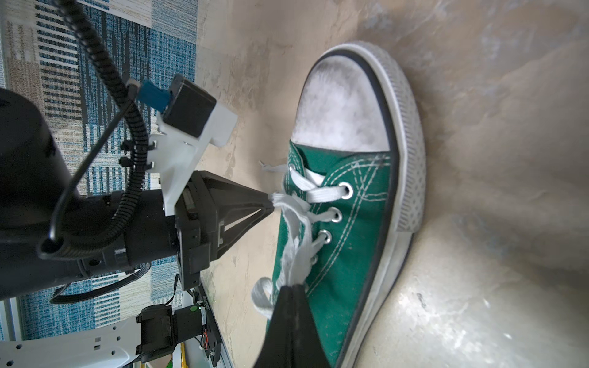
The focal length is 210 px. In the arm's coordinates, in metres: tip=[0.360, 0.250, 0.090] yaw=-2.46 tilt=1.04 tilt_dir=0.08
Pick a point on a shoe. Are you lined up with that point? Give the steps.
Shoe: at (350, 201)
Where the gripper would land if it went straight down: (350, 276)
Gap right in the image ≈ 0.006 m
Gap up in the image ≈ 0.042 m
Image right, in the arm's axes = (cos(yaw), sin(yaw)) = (cos(-2.46), sin(-2.46)) = (-0.777, -0.630)
Image up, in the arm's axes = (-sin(yaw), cos(yaw)) = (0.630, -0.777)
Move = gap right · image right + gap up · image up = 0.006 · (-0.777, -0.630) + 0.042 · (0.630, -0.777) = (0.022, -0.036) m
New position = tip + move = (0.360, 0.250) + (0.022, -0.036) = (0.382, 0.214) m
Length of the move = √(0.022² + (-0.036)²) = 0.042 m
Lined up (within 0.02 m)? 0.042 ≥ 0.02, so no
